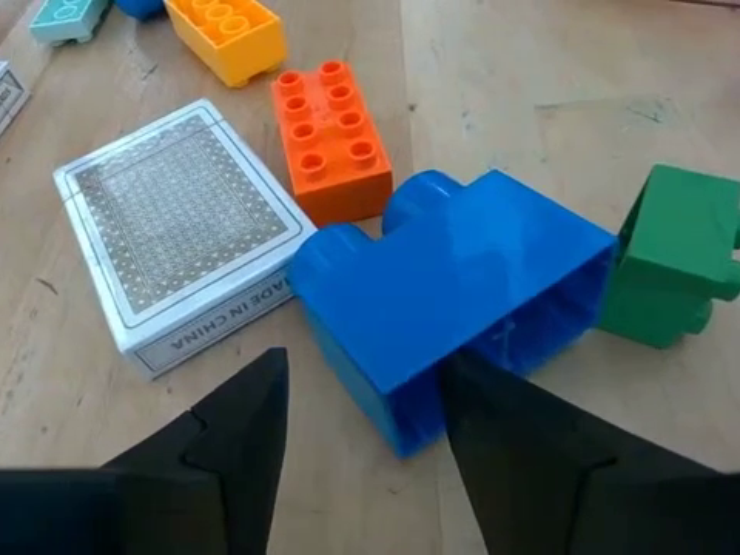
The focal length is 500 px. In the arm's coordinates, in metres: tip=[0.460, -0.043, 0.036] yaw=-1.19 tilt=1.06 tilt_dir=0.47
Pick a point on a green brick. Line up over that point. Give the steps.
Green brick: at (682, 253)
Where the gripper would land: (362, 364)
Offset right in the picture ~ 0.072 m
Offset up in the picture ~ 0.019 m
Picture right, in the arm's axes = (cos(yaw), sin(yaw)) = (cos(-1.19), sin(-1.19)) = (0.372, -0.928)
Picture up, in the arm's axes = (-sin(yaw), cos(yaw)) = (0.928, 0.372)
Move = offset right * picture right + offset up * picture up = 0.072 * (0.372, -0.928) + 0.019 * (0.928, 0.372) = (0.044, -0.060) m
Target = tip + move = (0.460, -0.043) + (0.044, -0.060) = (0.504, -0.103) m
Length of the move = sqrt(0.044**2 + (-0.060)**2) = 0.074 m
Lined up before the move (within 0.02 m)? 0.074 >= 0.02, so no
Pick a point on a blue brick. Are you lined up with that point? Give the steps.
Blue brick: at (466, 309)
Where the gripper would land: (362, 364)
Offset right in the picture ~ 0.023 m
Offset up in the picture ~ 0.009 m
Picture right, in the arm's axes = (cos(yaw), sin(yaw)) = (cos(-1.19), sin(-1.19)) = (0.372, -0.928)
Picture up, in the arm's axes = (-sin(yaw), cos(yaw)) = (0.928, 0.372)
Move = offset right * picture right + offset up * picture up = 0.023 * (0.372, -0.928) + 0.009 * (0.928, 0.372) = (0.017, -0.018) m
Target = tip + move = (0.460, -0.043) + (0.017, -0.018) = (0.477, -0.061) m
Length of the move = sqrt(0.017**2 + (-0.018)**2) = 0.025 m
Lined up (within 0.02 m)? 0.025 >= 0.02, so no
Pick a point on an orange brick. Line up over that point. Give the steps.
Orange brick: at (332, 119)
Where the gripper would land: (362, 364)
Offset right in the picture ~ -0.005 m
Offset up in the picture ~ 0.098 m
Picture right, in the arm's axes = (cos(yaw), sin(yaw)) = (cos(-1.19), sin(-1.19)) = (0.372, -0.928)
Picture up, in the arm's axes = (-sin(yaw), cos(yaw)) = (0.928, 0.372)
Move = offset right * picture right + offset up * picture up = -0.005 * (0.372, -0.928) + 0.098 * (0.928, 0.372) = (0.089, 0.041) m
Target = tip + move = (0.460, -0.043) + (0.089, 0.041) = (0.549, -0.002) m
Length of the move = sqrt(0.089**2 + 0.041**2) = 0.098 m
Lined up before the move (within 0.02 m)? 0.098 >= 0.02, so no
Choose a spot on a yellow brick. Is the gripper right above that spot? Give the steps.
Yellow brick: at (222, 36)
Where the gripper would land: (362, 364)
Offset right in the picture ~ -0.054 m
Offset up in the picture ~ 0.175 m
Picture right, in the arm's axes = (cos(yaw), sin(yaw)) = (cos(-1.19), sin(-1.19)) = (0.372, -0.928)
Picture up, in the arm's axes = (-sin(yaw), cos(yaw)) = (0.928, 0.372)
Move = offset right * picture right + offset up * picture up = -0.054 * (0.372, -0.928) + 0.175 * (0.928, 0.372) = (0.142, 0.115) m
Target = tip + move = (0.460, -0.043) + (0.142, 0.115) = (0.602, 0.072) m
Length of the move = sqrt(0.142**2 + 0.115**2) = 0.183 m
Lined up (within 0.02 m)? 0.183 >= 0.02, so no
